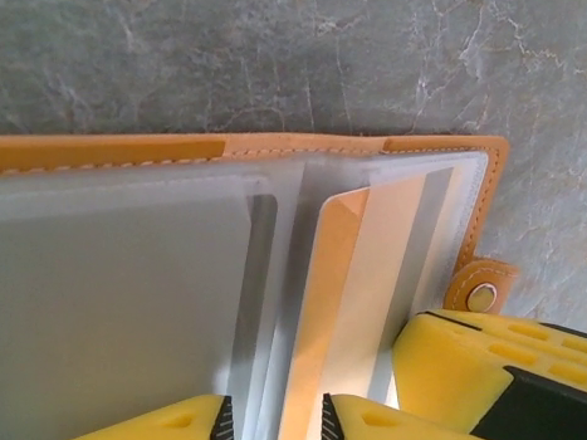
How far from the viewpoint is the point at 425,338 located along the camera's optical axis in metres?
0.129

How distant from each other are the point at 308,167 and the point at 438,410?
0.219 feet

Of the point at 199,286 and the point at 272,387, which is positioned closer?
the point at 199,286

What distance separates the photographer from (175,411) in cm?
7.9

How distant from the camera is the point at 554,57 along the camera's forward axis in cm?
16.2

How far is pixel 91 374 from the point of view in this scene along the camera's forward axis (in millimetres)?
75

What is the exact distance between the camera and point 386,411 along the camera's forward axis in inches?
3.17

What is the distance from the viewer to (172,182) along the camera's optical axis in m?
0.075

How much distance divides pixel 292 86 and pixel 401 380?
8.4cm

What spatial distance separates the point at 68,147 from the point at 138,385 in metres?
0.042

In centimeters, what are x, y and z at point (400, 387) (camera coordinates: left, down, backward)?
(-2.9, 4.5, -13.2)

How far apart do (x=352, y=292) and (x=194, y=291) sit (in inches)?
1.68

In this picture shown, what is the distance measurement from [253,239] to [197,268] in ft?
0.039

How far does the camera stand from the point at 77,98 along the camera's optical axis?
2.62 inches

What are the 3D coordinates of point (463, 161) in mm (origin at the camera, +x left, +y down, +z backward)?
(-45, -15, -133)

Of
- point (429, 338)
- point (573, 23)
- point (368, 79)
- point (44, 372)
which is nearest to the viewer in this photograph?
point (44, 372)

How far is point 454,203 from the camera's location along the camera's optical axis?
137 mm

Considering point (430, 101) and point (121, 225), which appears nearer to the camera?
point (121, 225)

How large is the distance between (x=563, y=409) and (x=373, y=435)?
4.7cm

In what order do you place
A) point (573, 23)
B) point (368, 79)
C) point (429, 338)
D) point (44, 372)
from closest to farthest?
point (44, 372), point (368, 79), point (429, 338), point (573, 23)

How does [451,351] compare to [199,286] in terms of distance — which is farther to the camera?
[451,351]

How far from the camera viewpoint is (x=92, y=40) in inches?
2.57

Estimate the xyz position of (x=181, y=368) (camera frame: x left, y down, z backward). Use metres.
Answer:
(0.020, 0.027, -0.088)
